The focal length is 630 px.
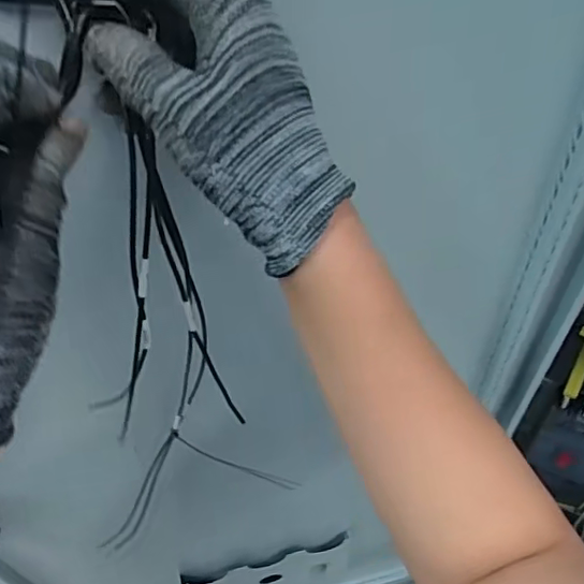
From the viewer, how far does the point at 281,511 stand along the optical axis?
878 millimetres

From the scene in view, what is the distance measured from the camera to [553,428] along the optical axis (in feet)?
3.10

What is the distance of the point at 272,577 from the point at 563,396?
53.3 cm

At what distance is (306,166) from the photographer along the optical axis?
274mm

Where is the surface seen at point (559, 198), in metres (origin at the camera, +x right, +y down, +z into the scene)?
(0.198, -0.063, 0.488)

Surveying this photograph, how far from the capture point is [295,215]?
0.893 ft

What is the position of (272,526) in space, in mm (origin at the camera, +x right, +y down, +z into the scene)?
(-30, 351, 881)

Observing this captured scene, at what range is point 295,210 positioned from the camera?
272mm

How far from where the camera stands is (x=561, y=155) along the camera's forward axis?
1.538ft

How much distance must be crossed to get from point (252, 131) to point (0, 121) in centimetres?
9.2

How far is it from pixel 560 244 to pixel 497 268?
0.190 feet

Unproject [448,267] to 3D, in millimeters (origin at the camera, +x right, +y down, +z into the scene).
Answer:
(143, -15, 591)

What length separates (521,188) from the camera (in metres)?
0.51

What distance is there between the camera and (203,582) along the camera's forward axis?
2.881 ft

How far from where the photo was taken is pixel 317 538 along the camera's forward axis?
879 mm
